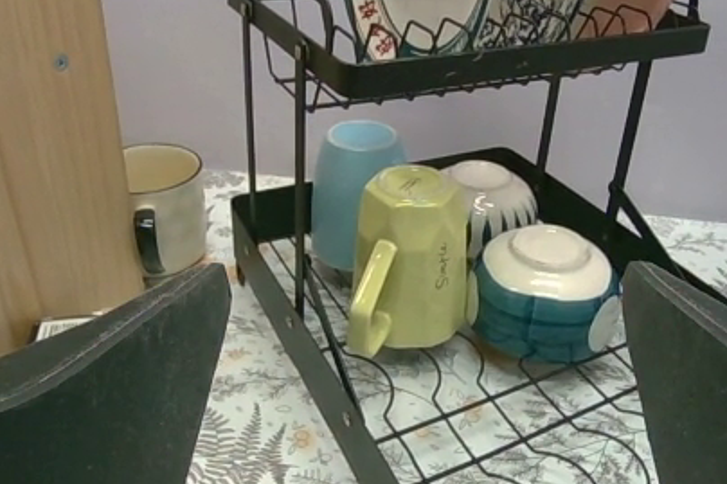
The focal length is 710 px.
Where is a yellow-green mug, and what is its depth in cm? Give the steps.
Pixel: (414, 294)
Edges: (411, 166), (411, 346)
Apparent size = 346 - 166 = 180 px
True size ≈ 12.4 cm
Depth = focal length · true size / apparent size = 710 · 12.4 / 180 = 48.9 cm
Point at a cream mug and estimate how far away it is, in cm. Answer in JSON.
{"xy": [166, 180], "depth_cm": 59.1}
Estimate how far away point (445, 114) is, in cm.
72.7
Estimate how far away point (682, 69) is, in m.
0.672
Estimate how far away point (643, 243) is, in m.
0.554
